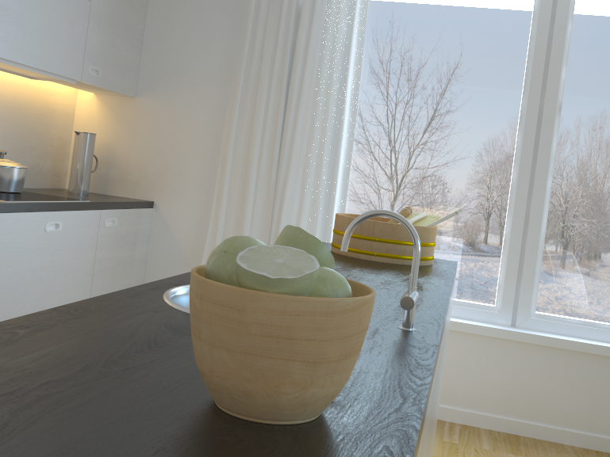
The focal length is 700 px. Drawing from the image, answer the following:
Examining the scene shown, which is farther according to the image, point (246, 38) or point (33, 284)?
point (246, 38)

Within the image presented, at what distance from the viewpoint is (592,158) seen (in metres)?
3.68

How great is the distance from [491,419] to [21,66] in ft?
9.59

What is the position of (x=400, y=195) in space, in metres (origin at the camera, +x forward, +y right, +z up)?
(3.93, 0.53, 0.19)

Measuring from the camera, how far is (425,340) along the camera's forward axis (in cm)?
123

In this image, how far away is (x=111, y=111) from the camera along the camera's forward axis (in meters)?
4.22

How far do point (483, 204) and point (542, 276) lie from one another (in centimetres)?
49

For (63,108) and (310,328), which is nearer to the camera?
(310,328)

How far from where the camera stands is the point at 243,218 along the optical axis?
393cm

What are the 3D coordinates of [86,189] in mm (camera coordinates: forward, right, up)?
(4076, -1261, 226)

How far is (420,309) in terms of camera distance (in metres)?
1.55

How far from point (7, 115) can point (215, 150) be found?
1121 millimetres

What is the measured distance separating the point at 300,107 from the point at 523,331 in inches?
66.4

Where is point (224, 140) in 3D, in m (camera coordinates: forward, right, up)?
(3.99, -0.46, 0.50)

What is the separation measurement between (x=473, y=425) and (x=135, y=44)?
286 centimetres

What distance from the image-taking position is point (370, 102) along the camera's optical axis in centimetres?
395

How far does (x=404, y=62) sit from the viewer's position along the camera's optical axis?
3890 millimetres

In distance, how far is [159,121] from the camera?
4148 millimetres

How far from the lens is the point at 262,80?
3909 mm

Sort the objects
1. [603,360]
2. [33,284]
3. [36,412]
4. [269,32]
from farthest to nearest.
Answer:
[269,32] → [603,360] → [33,284] → [36,412]

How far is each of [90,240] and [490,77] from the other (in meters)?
2.28

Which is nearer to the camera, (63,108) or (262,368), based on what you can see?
(262,368)

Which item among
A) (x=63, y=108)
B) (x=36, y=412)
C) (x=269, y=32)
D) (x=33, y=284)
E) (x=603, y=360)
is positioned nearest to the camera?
(x=36, y=412)
